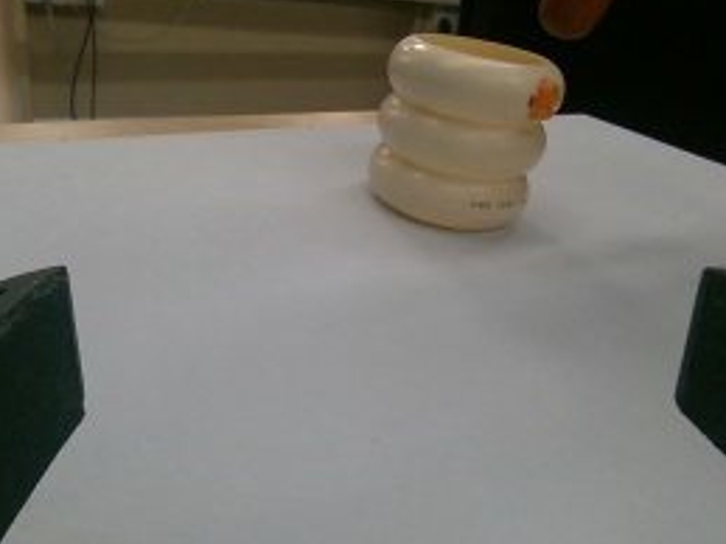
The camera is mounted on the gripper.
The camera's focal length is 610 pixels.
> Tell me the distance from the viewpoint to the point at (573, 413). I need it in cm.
24.5cm
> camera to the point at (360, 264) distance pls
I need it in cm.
32.1cm
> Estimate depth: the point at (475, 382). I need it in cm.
25.1cm
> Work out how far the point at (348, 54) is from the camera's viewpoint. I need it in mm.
1813mm
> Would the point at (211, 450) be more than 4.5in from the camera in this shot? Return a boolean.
True
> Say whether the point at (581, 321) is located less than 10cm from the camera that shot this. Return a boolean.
False
